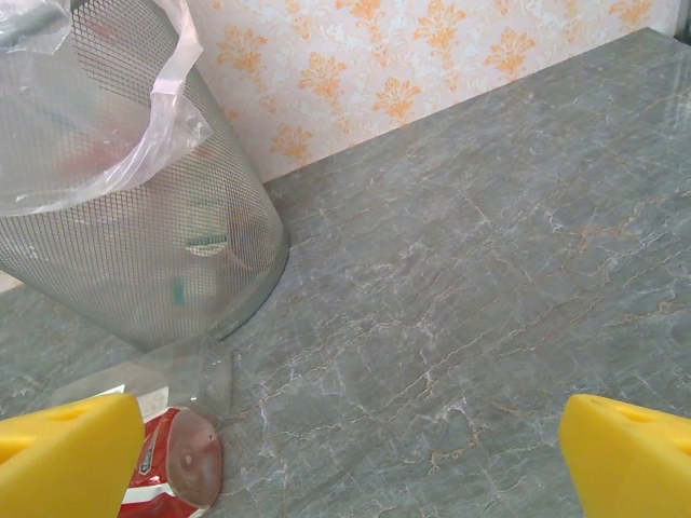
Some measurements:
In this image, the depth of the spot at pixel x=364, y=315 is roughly 14.4 in.
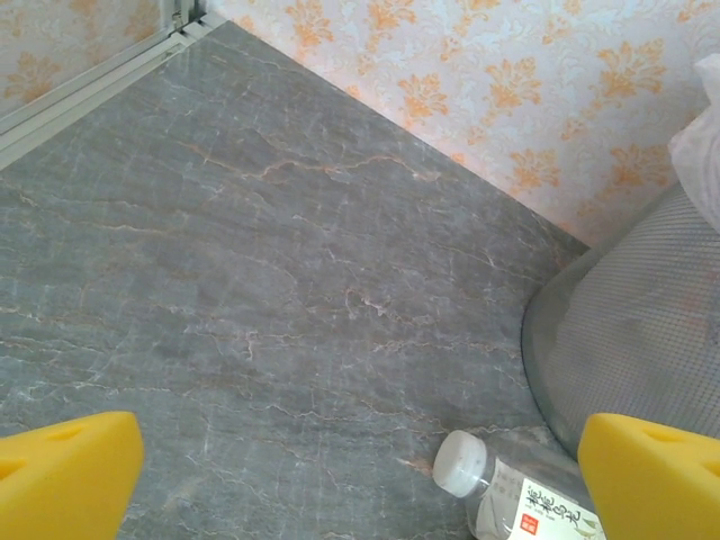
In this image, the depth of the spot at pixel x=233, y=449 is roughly 11.1 in.
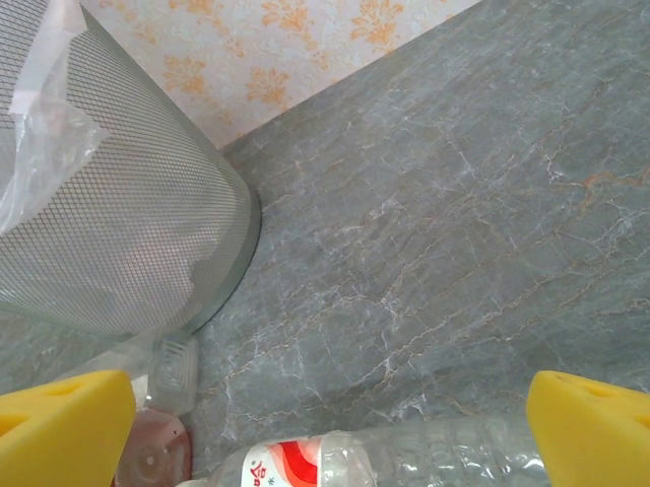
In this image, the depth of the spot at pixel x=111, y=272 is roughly 11.8 in.
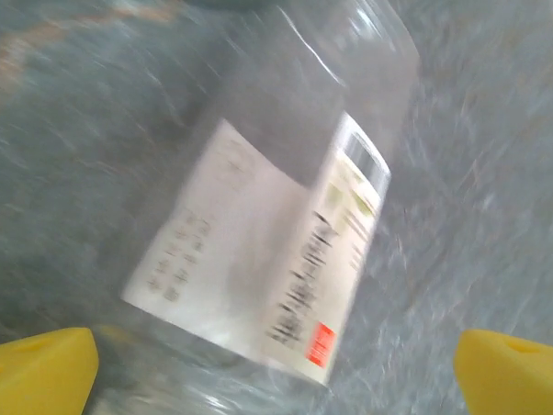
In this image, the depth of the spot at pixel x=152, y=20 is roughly 5.7 in.
